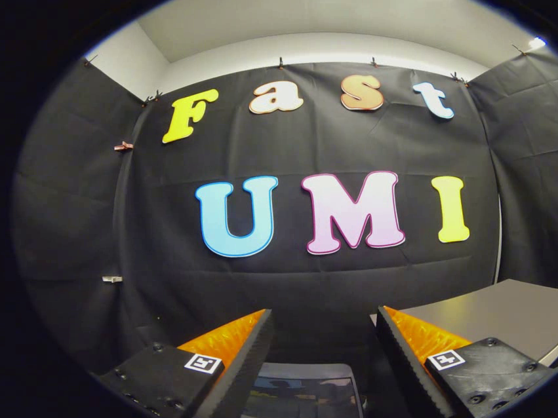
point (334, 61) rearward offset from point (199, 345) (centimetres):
80.8
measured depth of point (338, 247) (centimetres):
70.4
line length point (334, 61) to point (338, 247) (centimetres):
112.6
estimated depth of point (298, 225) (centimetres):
74.5
